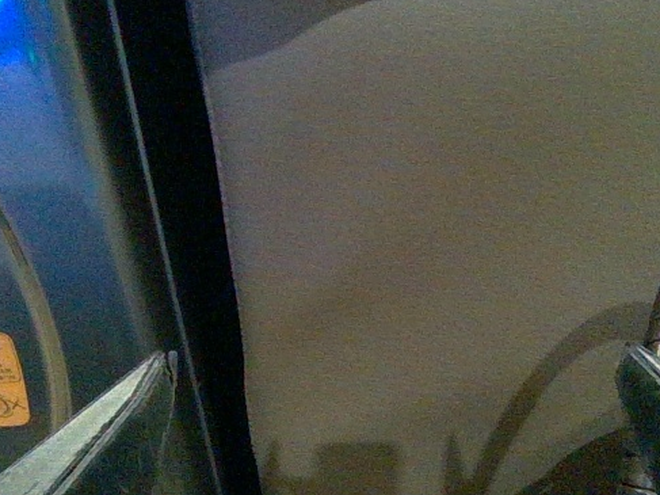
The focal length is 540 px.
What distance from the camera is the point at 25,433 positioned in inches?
11.03

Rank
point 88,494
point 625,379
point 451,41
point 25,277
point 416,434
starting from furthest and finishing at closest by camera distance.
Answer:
point 416,434 → point 25,277 → point 451,41 → point 625,379 → point 88,494

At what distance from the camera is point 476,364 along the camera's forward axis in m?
0.264

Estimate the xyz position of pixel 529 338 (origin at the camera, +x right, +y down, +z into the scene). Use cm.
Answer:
(9.3, 4.2, 25.1)

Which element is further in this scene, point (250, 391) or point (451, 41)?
point (250, 391)

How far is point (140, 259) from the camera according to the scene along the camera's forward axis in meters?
0.238

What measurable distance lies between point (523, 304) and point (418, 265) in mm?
51

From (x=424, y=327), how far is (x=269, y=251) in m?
0.083

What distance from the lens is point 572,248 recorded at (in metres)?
0.225

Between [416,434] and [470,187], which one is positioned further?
[416,434]

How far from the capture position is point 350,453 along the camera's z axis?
308 millimetres

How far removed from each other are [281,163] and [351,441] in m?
0.167

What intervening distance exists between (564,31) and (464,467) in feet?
0.741

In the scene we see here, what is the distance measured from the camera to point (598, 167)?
0.208 metres

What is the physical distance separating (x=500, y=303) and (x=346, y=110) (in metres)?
0.112

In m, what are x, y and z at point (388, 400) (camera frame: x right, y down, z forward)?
(0.031, 0.081, 0.285)

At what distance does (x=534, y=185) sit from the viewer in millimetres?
215

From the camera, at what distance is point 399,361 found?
0.271m

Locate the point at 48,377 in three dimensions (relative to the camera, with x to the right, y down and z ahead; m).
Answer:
(-0.135, 0.062, 0.260)

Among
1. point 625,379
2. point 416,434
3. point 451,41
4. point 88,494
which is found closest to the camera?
point 88,494

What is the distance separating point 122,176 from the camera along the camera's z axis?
219 mm

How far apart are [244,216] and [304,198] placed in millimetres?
30

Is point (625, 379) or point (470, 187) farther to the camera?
point (470, 187)
